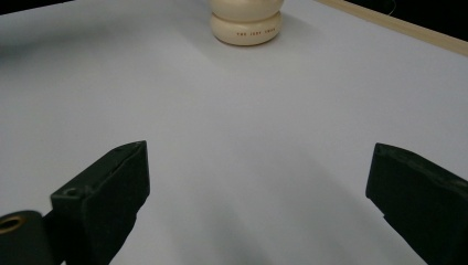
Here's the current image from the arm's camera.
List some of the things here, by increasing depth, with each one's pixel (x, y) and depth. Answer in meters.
- cream wooden object: [234, 22]; 0.307 m
- cream wooden object: [424, 34]; 0.381 m

